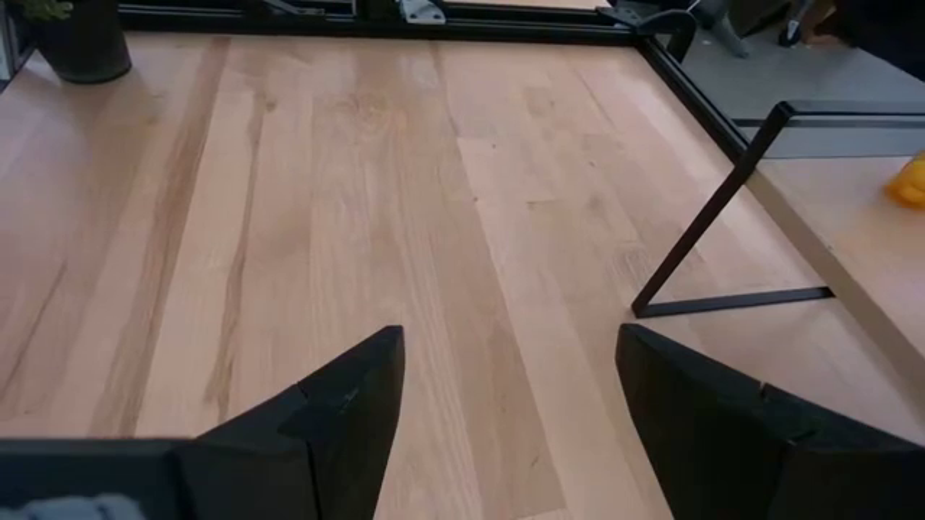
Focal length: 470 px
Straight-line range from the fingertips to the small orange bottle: 261mm.
